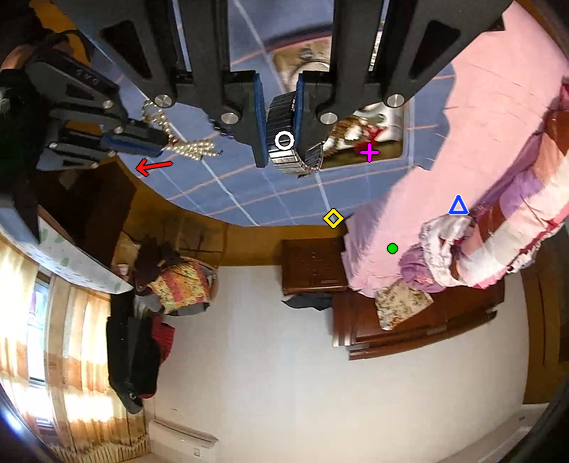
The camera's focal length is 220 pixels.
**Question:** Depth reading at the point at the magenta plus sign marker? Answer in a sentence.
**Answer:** The distance from the camera to the point at the magenta plus sign marker is 12.7 in.

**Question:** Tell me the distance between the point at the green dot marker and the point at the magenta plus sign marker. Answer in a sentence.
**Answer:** Taking depth into account, the point at the green dot marker and the point at the magenta plus sign marker are 34.6 in apart.

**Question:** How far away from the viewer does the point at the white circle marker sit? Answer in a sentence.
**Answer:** Relative to the camera, the point at the white circle marker sits at a depth of 4.0 in.

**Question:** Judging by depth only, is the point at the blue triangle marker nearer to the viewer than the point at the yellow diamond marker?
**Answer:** No.

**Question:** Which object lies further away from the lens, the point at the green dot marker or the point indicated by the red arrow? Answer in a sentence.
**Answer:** In this photo, of the point at the green dot marker and the point indicated by the red arrow, the more distant one is the point at the green dot marker.

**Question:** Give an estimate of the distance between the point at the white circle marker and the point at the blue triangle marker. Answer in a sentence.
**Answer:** Measured in 3D, the distance from the point at the white circle marker to the point at the blue triangle marker is 36.7 in.

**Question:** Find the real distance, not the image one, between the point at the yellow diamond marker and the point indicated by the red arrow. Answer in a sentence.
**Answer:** A string stretched from the point at the yellow diamond marker to the point indicated by the red arrow would measure 17.7 in.

